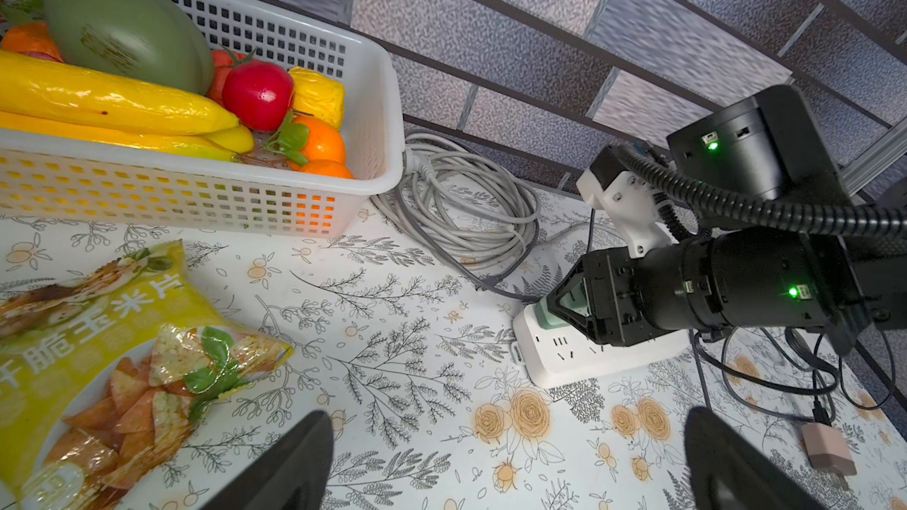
What's the fingertip-to-target distance if the target is the green mango at (121, 30)?
A: 95 mm
B: 775 mm
C: 385 mm
D: 191 mm
Answer: C
Is the snack bag at (114, 354) located on the left relative to the gripper in this image?
A: No
B: Yes
Answer: B
Is the white basket at (161, 187) further left than the gripper is?
A: Yes
B: No
Answer: A
What is the projected distance from the fingertips to the white basket at (161, 187) along the approach direction?
A: 292 mm
B: 105 mm
C: 175 mm
D: 63 mm
Answer: C
Quick check: fingertips to the snack bag at (114, 354), along the approach axis, how far?
A: 158 mm
B: 87 mm
Answer: B
